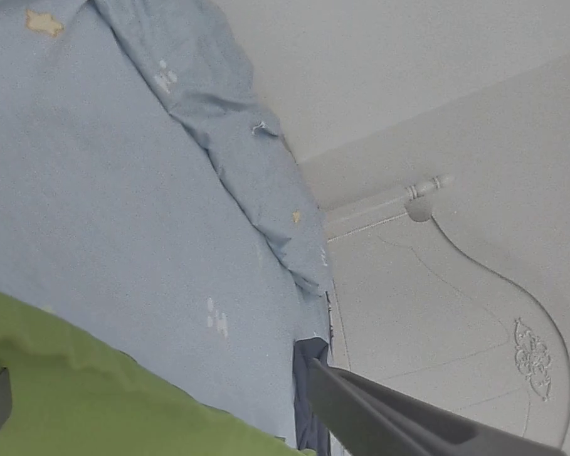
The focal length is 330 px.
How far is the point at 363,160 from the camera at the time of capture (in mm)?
1627

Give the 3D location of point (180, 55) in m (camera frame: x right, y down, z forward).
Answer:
(-0.116, -0.214, 0.356)

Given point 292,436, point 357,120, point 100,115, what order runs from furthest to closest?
point 357,120 > point 292,436 > point 100,115

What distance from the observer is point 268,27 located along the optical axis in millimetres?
1261

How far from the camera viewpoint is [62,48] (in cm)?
18.9

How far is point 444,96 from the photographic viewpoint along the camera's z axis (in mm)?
1655

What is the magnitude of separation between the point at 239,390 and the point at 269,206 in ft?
1.044

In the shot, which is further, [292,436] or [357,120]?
[357,120]

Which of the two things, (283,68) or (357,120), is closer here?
(283,68)

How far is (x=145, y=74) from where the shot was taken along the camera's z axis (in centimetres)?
31.9

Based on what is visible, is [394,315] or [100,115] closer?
[100,115]

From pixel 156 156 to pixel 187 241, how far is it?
8.8 cm

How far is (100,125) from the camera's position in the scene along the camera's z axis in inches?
8.44

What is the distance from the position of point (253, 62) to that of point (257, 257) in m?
1.139

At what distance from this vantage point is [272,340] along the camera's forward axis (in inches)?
18.37

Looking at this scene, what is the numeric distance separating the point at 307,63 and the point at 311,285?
1.080 metres

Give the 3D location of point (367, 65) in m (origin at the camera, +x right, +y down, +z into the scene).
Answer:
(0.421, -0.732, 1.474)

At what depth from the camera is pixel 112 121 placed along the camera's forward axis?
0.763ft

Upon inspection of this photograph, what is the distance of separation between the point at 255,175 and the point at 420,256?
82.0 cm

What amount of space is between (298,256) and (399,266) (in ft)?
1.943

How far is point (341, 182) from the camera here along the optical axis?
158.0cm

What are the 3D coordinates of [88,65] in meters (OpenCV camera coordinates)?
(-0.156, -0.140, 0.219)

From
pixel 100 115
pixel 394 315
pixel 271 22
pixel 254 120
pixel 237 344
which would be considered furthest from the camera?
pixel 271 22
